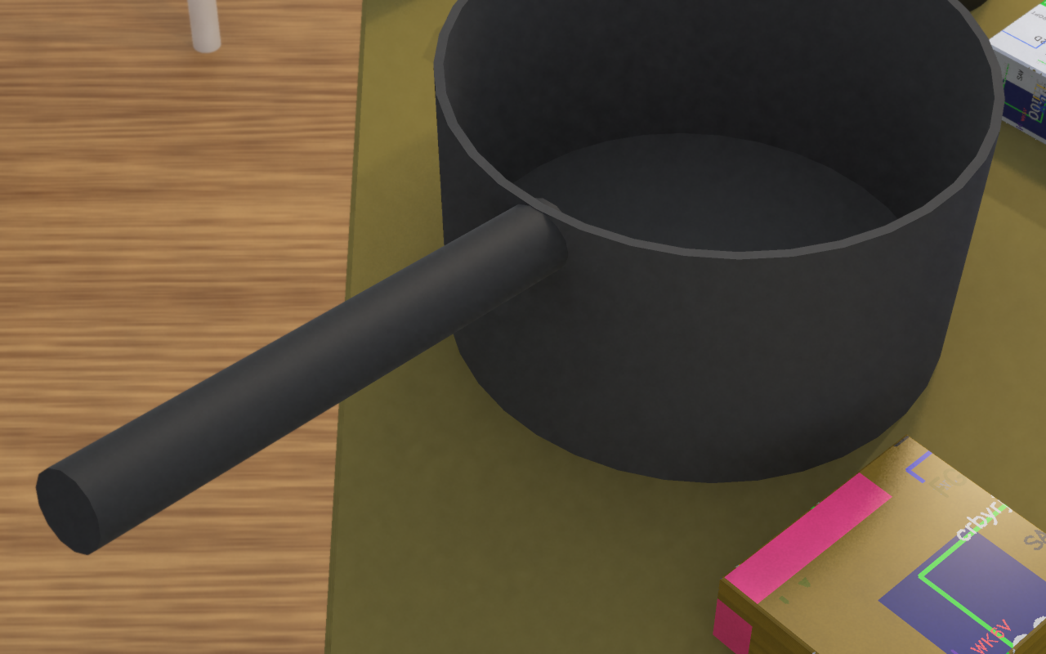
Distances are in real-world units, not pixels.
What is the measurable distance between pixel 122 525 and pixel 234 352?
4.302 ft

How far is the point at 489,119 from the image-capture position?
0.674 metres

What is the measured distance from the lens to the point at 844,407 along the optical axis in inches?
23.78

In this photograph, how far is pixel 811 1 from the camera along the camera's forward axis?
26.63 inches

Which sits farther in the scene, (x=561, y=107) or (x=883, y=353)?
(x=561, y=107)

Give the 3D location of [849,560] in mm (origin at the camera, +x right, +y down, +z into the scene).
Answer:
(90, 64, 560)

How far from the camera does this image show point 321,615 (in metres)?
1.557

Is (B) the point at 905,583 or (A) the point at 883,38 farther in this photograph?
(A) the point at 883,38

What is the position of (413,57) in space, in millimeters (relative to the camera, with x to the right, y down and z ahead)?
(-41, -101, 763)

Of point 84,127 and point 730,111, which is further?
point 84,127

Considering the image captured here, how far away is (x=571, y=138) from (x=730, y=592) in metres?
0.215

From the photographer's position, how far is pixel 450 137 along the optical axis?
586 millimetres

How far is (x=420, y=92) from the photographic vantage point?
74.8 centimetres

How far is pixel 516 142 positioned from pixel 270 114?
1.324 m

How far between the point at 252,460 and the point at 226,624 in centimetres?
16.6

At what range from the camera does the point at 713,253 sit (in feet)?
1.796

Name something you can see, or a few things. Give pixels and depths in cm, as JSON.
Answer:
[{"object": "pot", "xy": [620, 311], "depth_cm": 56.9}]

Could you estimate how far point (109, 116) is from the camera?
6.507 ft
